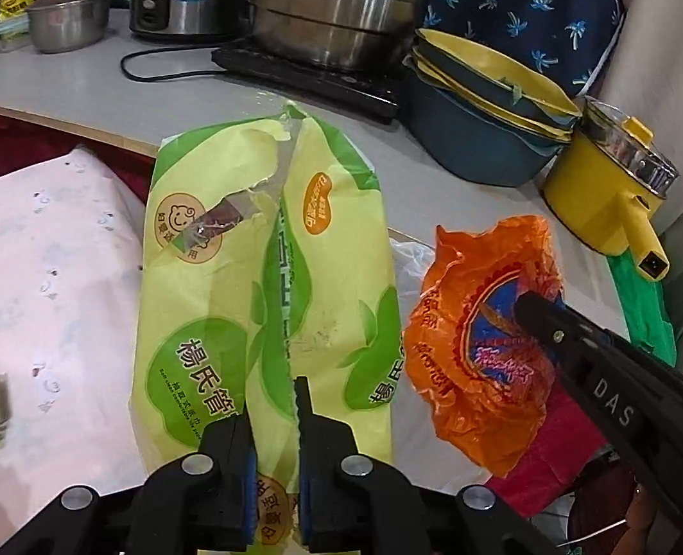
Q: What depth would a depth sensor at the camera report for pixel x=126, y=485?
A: 7.0 inches
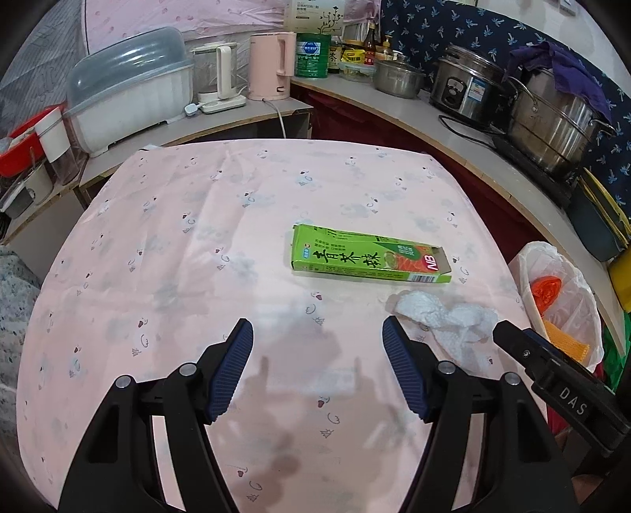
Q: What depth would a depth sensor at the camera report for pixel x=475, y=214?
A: 12.7 inches
